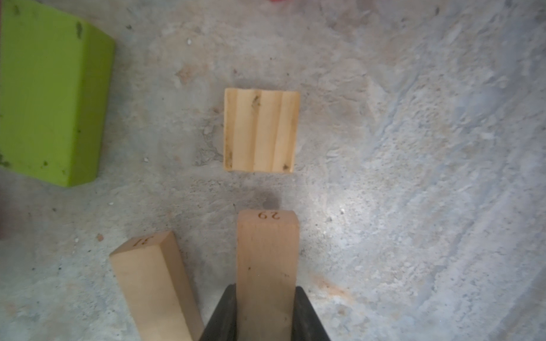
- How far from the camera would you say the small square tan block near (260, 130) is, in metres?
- 0.079 m
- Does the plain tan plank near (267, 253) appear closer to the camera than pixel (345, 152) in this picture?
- yes
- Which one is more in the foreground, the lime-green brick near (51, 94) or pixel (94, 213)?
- the lime-green brick near (51, 94)
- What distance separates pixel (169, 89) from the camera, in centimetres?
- 8.8 cm
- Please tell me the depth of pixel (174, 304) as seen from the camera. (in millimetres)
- 88 mm
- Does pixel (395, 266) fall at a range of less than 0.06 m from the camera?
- no
